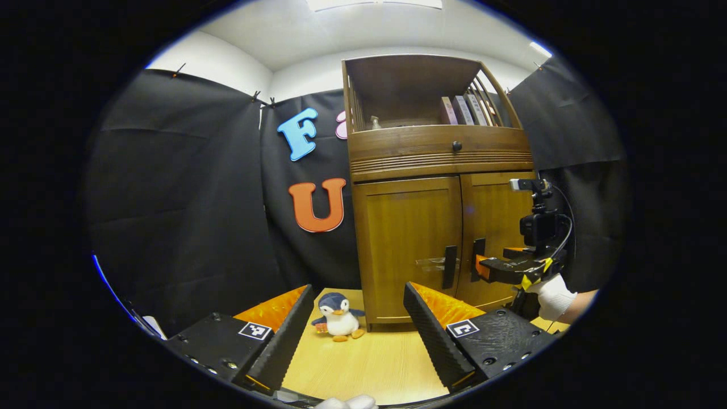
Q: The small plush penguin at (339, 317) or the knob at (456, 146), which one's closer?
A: The knob.
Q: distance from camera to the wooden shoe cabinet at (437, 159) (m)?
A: 0.402 m.
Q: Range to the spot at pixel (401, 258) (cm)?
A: 43.7 cm.
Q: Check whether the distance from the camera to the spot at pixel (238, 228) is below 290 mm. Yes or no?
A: No.
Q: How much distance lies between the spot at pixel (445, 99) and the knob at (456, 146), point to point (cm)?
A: 39.1 cm.
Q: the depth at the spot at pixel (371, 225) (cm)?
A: 43.8 cm.
